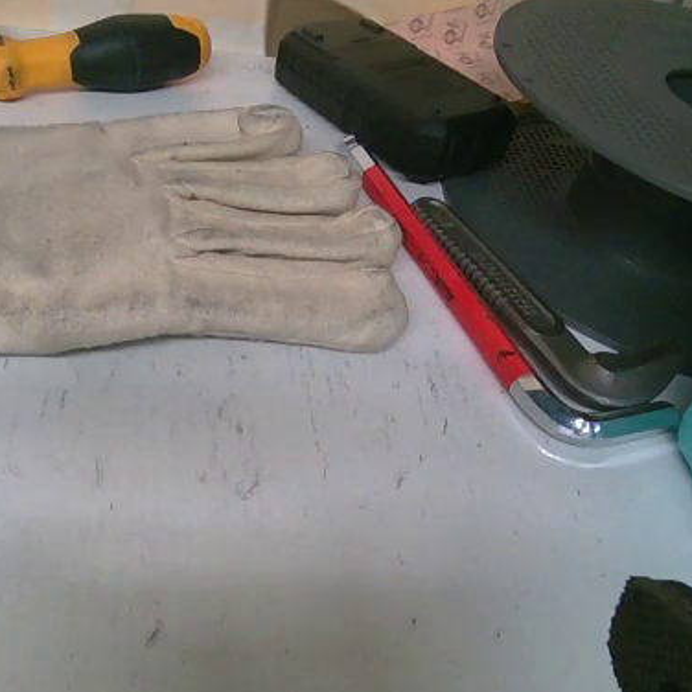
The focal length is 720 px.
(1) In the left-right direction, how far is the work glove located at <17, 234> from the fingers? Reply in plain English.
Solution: For the work glove located at <17, 234>: 7.9 centimeters to the left.
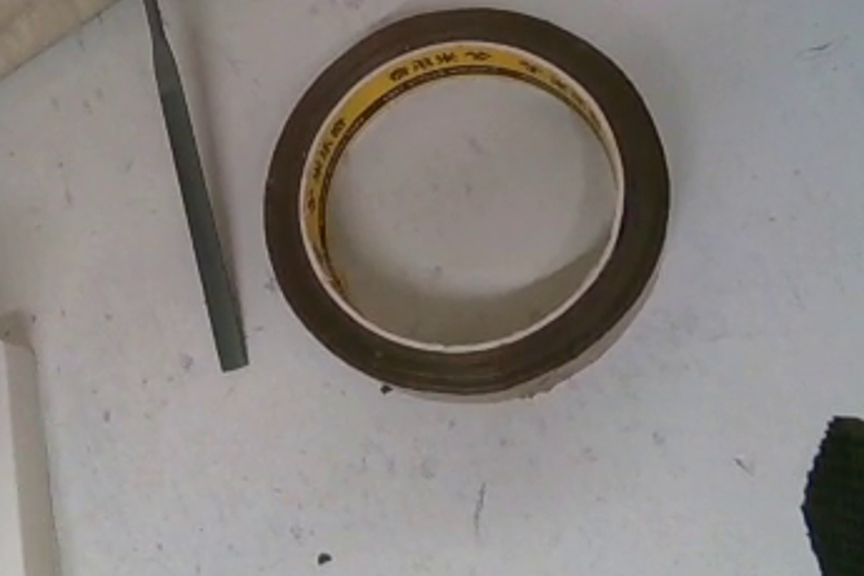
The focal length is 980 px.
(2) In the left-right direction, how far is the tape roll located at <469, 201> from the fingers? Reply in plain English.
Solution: For the tape roll located at <469, 201>: 3.7 centimeters to the right.
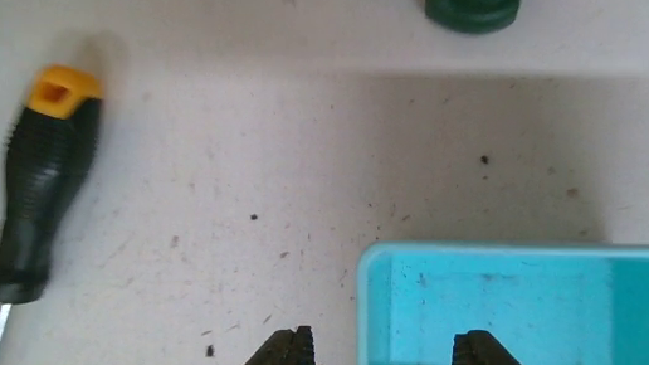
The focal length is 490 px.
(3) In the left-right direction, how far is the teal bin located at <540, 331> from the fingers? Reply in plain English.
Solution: For the teal bin located at <540, 331>: 6.2 centimeters to the right.
